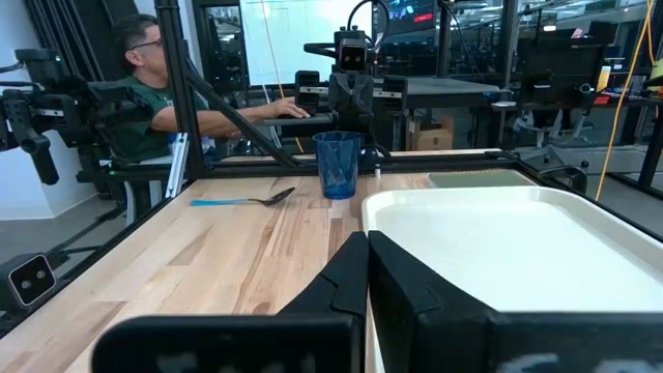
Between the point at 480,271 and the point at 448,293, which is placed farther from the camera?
the point at 480,271

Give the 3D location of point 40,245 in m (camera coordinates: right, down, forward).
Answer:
(-1.906, 0.365, 2.132)

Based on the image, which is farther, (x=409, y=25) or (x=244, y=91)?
(x=244, y=91)

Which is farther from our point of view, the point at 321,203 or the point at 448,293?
the point at 321,203

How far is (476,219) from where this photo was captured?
52.3cm

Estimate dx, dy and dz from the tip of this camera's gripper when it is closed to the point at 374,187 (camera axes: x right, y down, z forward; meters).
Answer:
(0.062, -0.020, 0.565)

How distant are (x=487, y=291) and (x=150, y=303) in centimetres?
37.1

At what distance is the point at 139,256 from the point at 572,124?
143.19 inches

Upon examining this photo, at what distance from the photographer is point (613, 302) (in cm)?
34.2

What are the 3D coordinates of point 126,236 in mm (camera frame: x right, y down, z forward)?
(-325, 75, 513)

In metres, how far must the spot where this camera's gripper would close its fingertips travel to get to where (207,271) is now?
0.37

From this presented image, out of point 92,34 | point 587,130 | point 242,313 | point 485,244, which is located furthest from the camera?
point 587,130

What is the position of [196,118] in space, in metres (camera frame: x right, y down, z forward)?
(-0.304, -0.148, 0.716)

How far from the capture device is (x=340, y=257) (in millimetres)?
84

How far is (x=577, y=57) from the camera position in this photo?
2.08 metres

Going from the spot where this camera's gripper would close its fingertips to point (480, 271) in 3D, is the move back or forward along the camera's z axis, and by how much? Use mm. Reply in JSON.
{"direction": "forward", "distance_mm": 290}

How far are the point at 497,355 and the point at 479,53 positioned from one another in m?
3.74

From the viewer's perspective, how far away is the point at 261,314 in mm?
348

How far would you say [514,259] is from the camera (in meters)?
0.42

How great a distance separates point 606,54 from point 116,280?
297.2 cm

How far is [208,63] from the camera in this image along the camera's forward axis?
3.44m

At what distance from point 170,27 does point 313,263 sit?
54.4cm

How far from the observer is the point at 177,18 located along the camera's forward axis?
648 mm

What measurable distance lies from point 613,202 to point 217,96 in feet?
10.01

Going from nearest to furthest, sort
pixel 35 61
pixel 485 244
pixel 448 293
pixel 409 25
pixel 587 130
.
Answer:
pixel 448 293
pixel 485 244
pixel 35 61
pixel 409 25
pixel 587 130

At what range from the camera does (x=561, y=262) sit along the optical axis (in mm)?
411

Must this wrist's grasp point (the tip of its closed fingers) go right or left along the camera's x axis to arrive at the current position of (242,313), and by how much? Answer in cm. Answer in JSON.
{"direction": "left", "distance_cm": 11.0}
